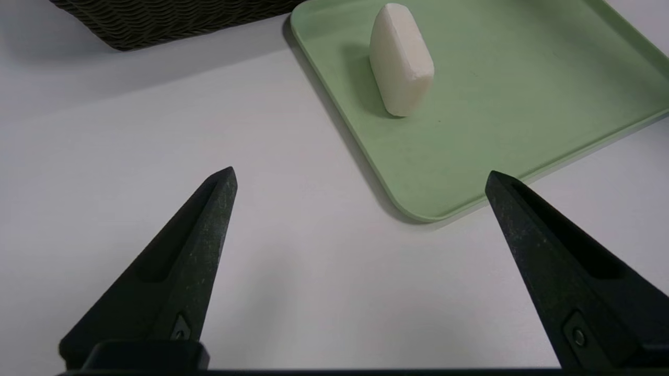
[INFO] less depth (the point at (535, 290) vs the soap bar near (402, 68)): The point at (535, 290)
[INFO] sensor-to-point at (474, 39) distance: 14.7 in
[INFO] depth to the point at (600, 22): 16.1 in
[INFO] the point at (426, 319) z distance from camera: 9.5 in
[INFO] distance from the point at (474, 39) to the soap bar near (402, 68): 6.3 in
[INFO] depth order the point at (583, 184) vs the point at (505, 324) - farther: The point at (583, 184)
